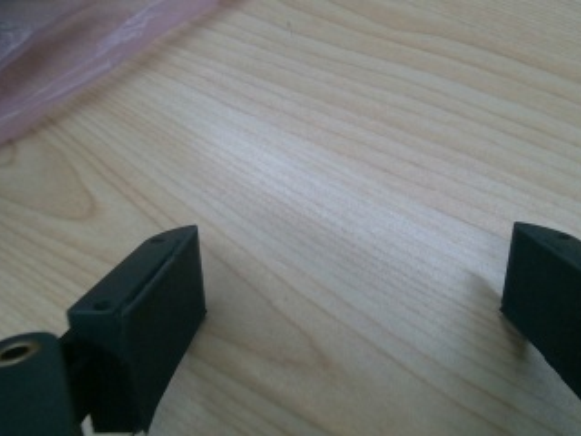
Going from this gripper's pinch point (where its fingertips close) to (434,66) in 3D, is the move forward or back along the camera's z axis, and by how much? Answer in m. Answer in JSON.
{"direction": "forward", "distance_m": 0.031}

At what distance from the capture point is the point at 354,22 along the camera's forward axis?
0.16 meters

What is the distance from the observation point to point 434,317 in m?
0.10

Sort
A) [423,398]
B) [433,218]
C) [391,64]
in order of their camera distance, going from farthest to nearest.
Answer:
[391,64]
[433,218]
[423,398]

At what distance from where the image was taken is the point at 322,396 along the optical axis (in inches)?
3.62

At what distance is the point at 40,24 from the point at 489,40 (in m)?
0.18

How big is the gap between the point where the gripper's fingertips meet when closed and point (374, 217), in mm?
10

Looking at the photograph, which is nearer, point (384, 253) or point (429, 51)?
point (384, 253)

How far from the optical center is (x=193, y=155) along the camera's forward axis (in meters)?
0.13

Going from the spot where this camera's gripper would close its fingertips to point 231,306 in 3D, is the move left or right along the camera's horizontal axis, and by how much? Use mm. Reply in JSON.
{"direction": "left", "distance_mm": 33}

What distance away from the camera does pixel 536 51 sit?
143 mm

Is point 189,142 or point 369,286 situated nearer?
point 369,286

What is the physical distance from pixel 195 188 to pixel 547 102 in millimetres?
122

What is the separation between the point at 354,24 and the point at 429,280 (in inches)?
4.28

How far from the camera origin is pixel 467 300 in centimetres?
10.0

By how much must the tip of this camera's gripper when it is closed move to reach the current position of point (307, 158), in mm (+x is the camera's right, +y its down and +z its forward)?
(-12, -25, 14)

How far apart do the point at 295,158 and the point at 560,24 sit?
124 mm

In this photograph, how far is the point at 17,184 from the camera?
0.13m

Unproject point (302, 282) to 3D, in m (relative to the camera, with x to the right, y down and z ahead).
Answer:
(0.003, 0.017, 0.106)

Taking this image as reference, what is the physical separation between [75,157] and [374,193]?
9.6 cm

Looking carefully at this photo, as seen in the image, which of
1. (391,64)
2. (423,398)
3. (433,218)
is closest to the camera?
(423,398)

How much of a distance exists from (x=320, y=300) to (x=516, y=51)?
12.3 centimetres

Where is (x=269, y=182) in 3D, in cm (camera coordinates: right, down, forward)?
(-0.6, -1.1, 12.2)

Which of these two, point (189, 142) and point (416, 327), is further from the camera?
point (189, 142)

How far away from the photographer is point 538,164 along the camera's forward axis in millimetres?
118

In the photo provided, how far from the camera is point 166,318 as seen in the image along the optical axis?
73mm

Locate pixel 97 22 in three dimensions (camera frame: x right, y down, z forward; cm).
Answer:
(-7.8, -7.9, 16.6)
